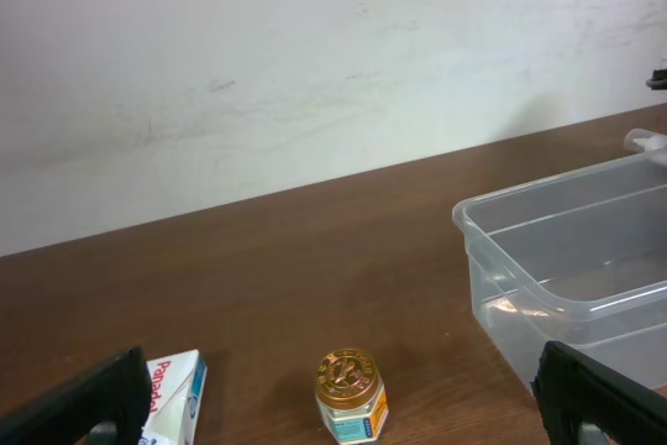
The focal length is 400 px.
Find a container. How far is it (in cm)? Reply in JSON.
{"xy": [350, 385], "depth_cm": 23.6}
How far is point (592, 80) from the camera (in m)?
0.643
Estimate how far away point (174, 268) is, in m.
0.481
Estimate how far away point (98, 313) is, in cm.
42.7
